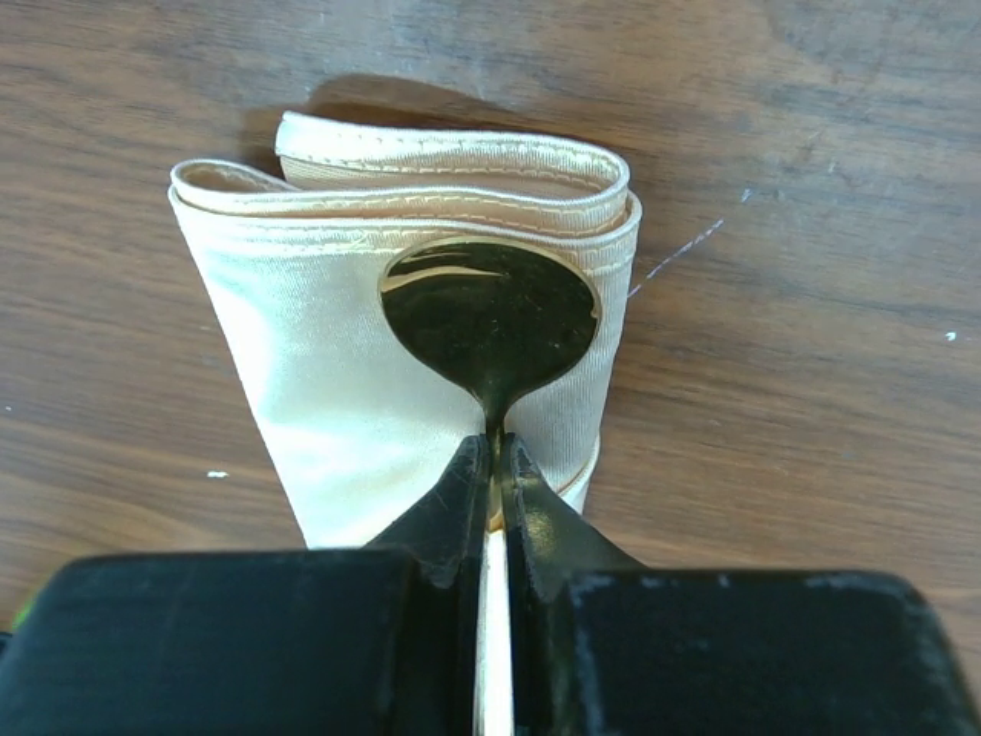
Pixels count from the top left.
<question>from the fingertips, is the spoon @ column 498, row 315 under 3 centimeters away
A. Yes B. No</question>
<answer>B. No</answer>
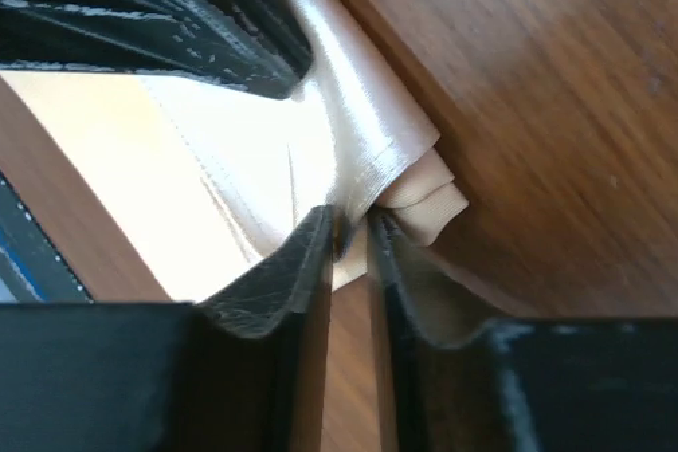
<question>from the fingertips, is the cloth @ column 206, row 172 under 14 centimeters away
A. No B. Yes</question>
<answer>B. Yes</answer>
